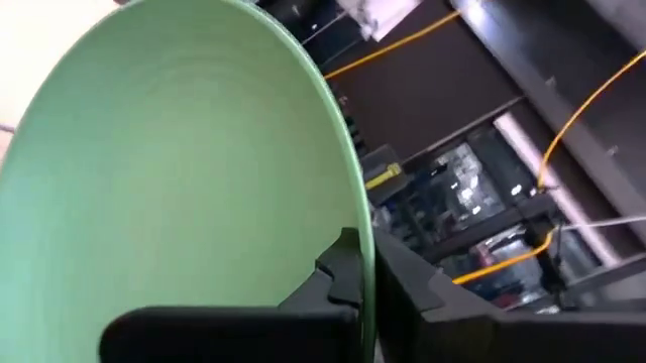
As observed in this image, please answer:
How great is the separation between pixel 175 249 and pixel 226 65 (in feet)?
0.318

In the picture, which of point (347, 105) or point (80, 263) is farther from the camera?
point (347, 105)

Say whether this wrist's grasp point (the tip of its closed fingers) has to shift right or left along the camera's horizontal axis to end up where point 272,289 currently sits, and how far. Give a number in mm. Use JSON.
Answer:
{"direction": "left", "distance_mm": 33}

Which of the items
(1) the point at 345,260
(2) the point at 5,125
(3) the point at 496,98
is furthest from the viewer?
(3) the point at 496,98

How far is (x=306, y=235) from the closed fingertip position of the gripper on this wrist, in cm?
2.9

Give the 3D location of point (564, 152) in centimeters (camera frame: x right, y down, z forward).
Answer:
(222.3, -29.8, 301.0)

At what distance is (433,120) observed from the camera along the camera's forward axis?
10.653 feet

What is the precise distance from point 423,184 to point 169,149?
3.384 meters

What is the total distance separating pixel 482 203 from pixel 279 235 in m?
3.455

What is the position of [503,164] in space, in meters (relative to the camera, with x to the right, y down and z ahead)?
(1.725, -0.194, 3.162)

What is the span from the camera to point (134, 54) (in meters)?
0.156

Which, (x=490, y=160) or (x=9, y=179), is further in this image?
(x=490, y=160)

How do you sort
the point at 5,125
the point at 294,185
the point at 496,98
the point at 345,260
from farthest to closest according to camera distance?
the point at 496,98 → the point at 5,125 → the point at 294,185 → the point at 345,260

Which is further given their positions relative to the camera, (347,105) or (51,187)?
(347,105)

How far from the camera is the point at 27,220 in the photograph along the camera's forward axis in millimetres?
167

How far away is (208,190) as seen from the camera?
0.536 ft

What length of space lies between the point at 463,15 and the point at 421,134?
1.274 m

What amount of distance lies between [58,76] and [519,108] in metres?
3.604

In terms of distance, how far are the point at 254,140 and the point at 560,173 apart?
3.618 metres

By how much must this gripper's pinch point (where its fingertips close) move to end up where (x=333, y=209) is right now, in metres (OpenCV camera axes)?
(-0.007, -0.010, 0.013)

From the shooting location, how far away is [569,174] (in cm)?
298.7

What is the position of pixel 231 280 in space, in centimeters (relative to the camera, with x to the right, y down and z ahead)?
(-4.5, 4.5, 15.4)

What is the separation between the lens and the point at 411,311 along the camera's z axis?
0.061m

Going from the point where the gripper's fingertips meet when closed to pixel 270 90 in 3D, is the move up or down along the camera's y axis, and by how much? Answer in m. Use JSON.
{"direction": "up", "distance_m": 0.058}

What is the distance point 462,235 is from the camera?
0.827 m

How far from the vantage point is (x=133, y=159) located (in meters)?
0.175

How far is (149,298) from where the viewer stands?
0.547 feet
